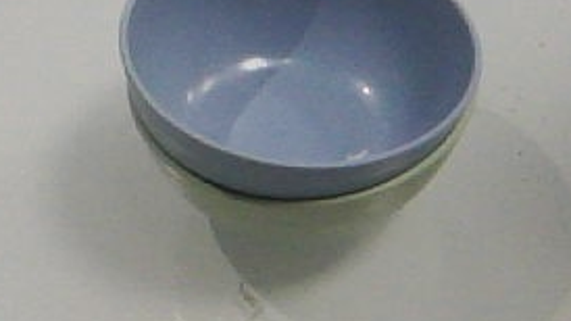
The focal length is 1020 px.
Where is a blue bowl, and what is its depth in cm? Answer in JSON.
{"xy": [303, 63], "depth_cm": 44.3}
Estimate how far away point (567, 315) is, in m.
0.39
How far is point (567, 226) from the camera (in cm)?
40.9
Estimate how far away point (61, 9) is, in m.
0.51
